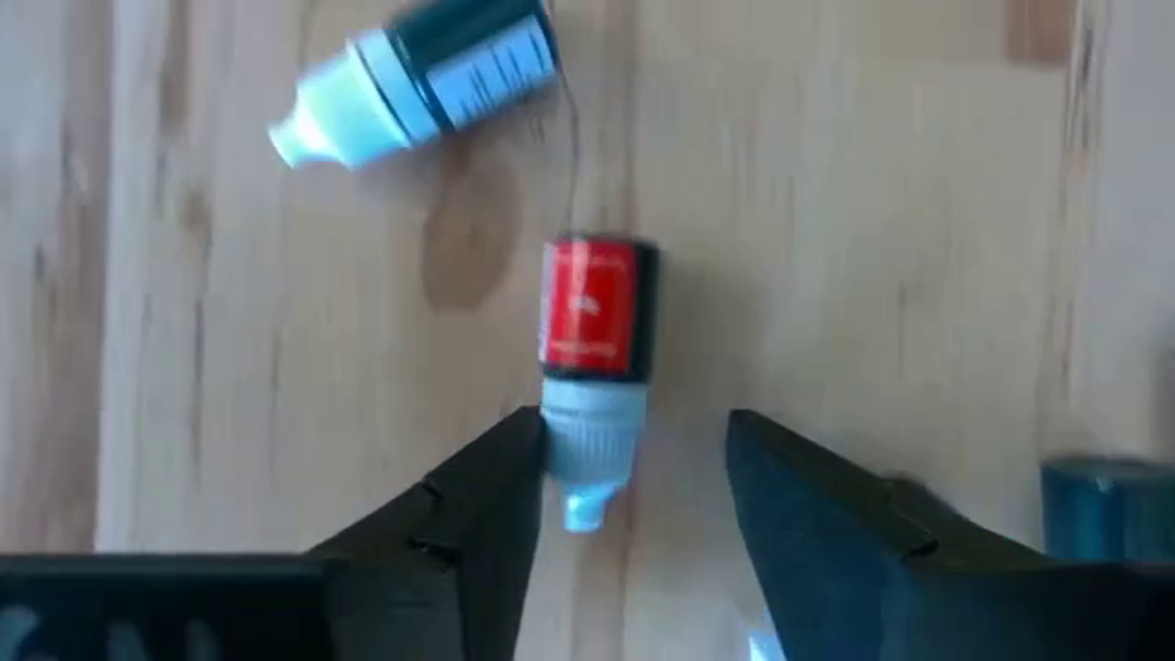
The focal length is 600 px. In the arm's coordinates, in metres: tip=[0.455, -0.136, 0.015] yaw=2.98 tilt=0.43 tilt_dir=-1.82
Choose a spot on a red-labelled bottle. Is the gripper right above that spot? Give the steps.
Red-labelled bottle: pixel (592, 320)
Where the gripper would land: (646, 438)
Gap right in the picture ~ -0.011 m
Gap up in the picture ~ 0.018 m
Picture right, in the arm's axes = (cos(yaw), sin(yaw)) = (cos(2.98), sin(2.98)) = (-0.987, 0.161)
Picture up, in the arm's axes = (-sin(yaw), cos(yaw)) = (-0.161, -0.987)
Move = gap right * picture right + gap up * picture up = -0.011 * (-0.987, 0.161) + 0.018 * (-0.161, -0.987) = (0.008, -0.020) m
Goal = tip + move = (0.455, -0.136) + (0.008, -0.020) = (0.463, -0.156) m
Length of the move = sqrt(0.008**2 + (-0.020)**2) = 0.022 m
Lined up (within 0.02 m)? 0.022 >= 0.02, so no
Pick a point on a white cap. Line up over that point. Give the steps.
White cap: pixel (349, 109)
Where the gripper would land: (646, 438)
Gap right in the picture ~ -0.047 m
Gap up in the picture ~ 0.051 m
Picture right, in the arm's axes = (cos(yaw), sin(yaw)) = (cos(2.98), sin(2.98)) = (-0.987, 0.161)
Picture up, in the arm's axes = (-sin(yaw), cos(yaw)) = (-0.161, -0.987)
Move = gap right * picture right + gap up * picture up = -0.047 * (-0.987, 0.161) + 0.051 * (-0.161, -0.987) = (0.038, -0.058) m
Goal = tip + move = (0.455, -0.136) + (0.038, -0.058) = (0.493, -0.194) m
Length of the move = sqrt(0.038**2 + (-0.058)**2) = 0.069 m
Lined up before the move (within 0.02 m)? 0.069 >= 0.02, so no
